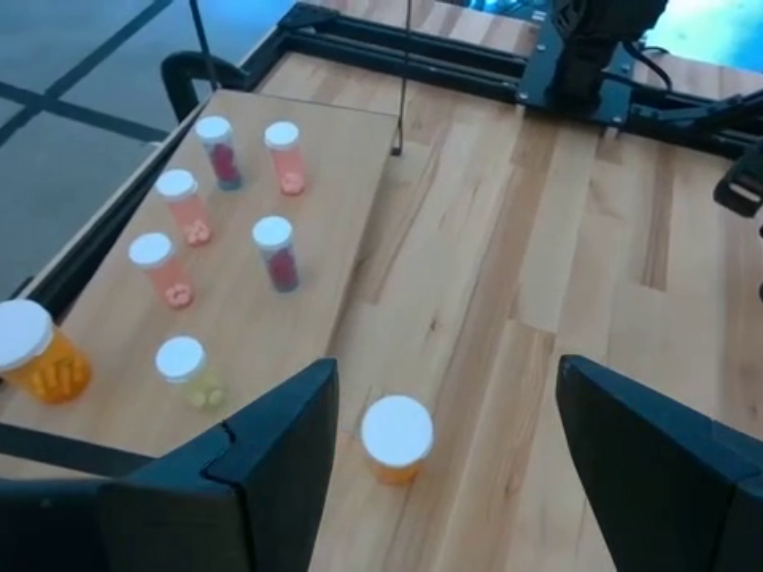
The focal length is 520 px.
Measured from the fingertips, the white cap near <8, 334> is 0.31 m away.
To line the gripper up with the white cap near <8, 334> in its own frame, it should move 0.24 m left and 0.07 m down.
